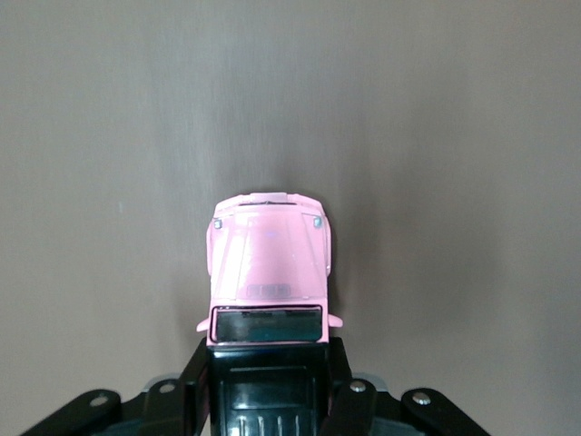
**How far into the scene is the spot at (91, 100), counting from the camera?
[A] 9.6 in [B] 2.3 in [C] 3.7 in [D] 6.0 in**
[D] 6.0 in

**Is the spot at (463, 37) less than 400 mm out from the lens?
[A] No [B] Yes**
[B] Yes

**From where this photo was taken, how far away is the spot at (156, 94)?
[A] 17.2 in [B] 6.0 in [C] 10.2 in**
[B] 6.0 in

